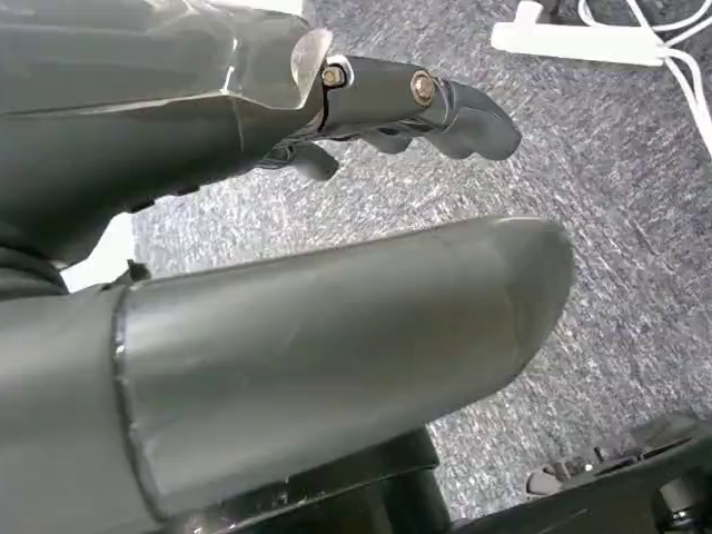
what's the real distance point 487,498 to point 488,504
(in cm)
0.7 centimetres
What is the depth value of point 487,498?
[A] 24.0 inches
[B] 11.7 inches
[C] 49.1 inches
A
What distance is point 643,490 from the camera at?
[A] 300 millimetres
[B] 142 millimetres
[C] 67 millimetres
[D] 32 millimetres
B
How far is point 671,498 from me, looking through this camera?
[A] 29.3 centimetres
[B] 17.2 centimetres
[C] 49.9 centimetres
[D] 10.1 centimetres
B
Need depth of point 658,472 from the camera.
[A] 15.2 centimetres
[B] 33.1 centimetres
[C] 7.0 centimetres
A
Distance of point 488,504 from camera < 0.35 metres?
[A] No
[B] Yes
A
